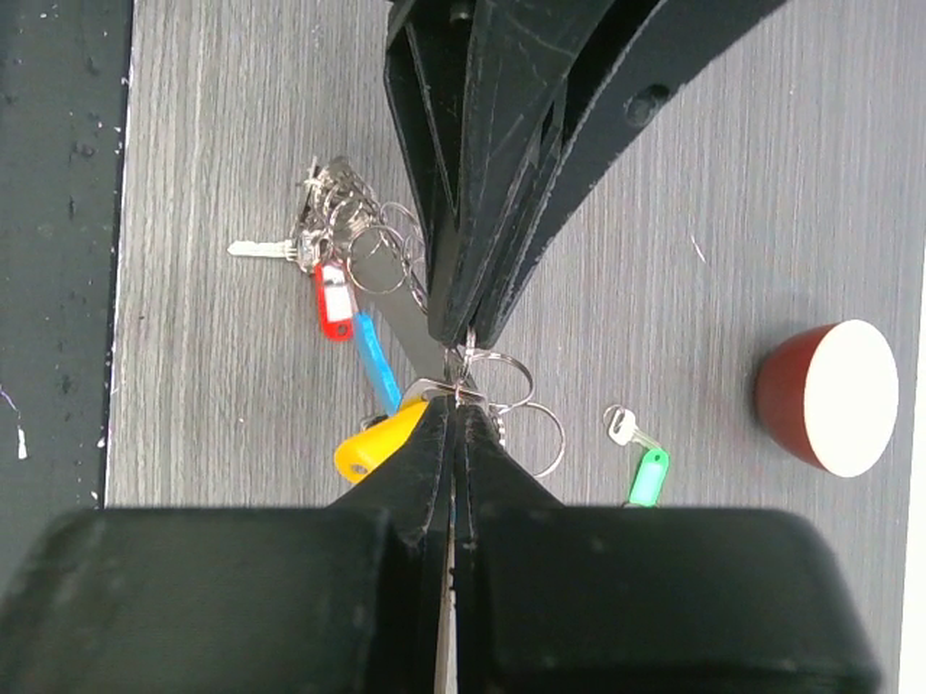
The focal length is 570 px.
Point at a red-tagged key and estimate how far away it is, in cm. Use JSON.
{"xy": [336, 295], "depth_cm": 29.6}
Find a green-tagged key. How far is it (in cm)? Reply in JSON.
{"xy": [654, 466], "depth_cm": 40.2}
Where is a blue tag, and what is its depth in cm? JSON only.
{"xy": [381, 375], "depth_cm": 30.0}
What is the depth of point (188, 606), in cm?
3.1
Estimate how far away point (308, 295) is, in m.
0.297
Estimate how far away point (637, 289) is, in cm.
39.8
